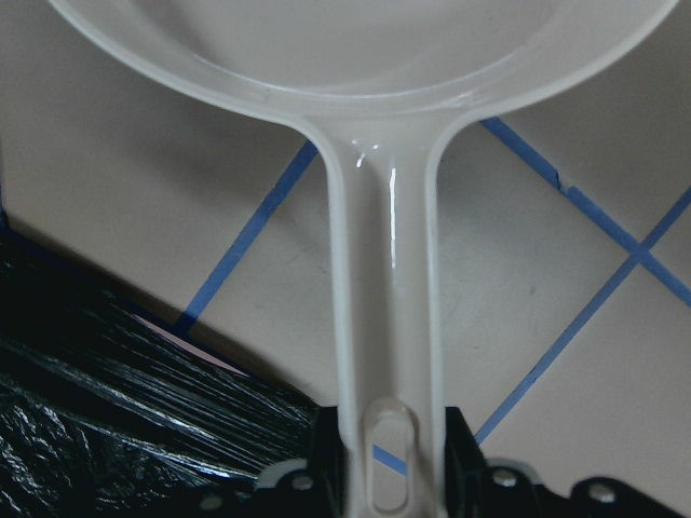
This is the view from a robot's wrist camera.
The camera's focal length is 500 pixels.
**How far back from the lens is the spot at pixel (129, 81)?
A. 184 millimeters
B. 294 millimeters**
B

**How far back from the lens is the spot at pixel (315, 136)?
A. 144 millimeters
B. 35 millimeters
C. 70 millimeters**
A

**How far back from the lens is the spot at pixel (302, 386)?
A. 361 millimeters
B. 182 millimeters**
A

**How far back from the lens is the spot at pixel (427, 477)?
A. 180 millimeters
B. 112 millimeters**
B

